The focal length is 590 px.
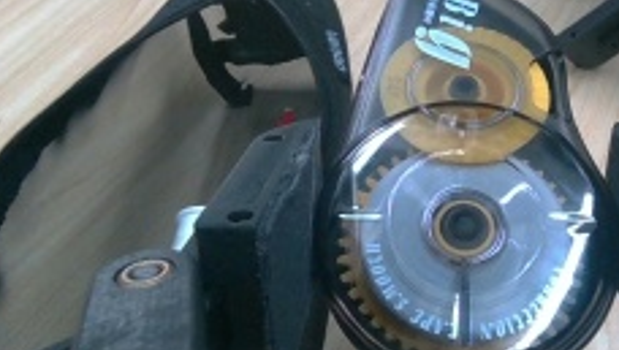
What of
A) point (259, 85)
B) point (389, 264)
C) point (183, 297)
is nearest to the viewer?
point (183, 297)

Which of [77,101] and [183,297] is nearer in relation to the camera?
[183,297]

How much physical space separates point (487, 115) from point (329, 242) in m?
0.031

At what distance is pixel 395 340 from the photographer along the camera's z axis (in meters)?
0.084

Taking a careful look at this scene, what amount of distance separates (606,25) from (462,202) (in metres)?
0.178

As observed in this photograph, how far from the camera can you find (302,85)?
0.889 ft

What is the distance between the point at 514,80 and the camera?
0.299 ft

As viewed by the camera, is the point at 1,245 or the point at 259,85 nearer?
the point at 1,245

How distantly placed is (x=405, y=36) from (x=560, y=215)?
0.039m

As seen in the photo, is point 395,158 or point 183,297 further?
point 395,158

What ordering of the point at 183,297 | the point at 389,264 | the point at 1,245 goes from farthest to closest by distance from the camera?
the point at 1,245, the point at 389,264, the point at 183,297

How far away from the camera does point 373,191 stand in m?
0.090

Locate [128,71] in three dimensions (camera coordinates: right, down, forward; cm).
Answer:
(-5.9, -3.4, 20.7)

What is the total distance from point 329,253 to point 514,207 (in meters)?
0.028

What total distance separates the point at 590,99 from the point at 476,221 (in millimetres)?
186

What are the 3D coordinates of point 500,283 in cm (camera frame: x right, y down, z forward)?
(2.8, 1.6, 8.2)

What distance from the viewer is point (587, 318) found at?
80 mm

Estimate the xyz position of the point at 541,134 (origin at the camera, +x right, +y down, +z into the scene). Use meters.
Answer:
(0.036, -0.006, 0.087)

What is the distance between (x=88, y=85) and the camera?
18.8 cm

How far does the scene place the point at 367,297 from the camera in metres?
0.086

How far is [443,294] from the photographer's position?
0.274 feet

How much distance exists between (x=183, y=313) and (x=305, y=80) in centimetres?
21.3

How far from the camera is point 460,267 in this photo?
0.275 ft
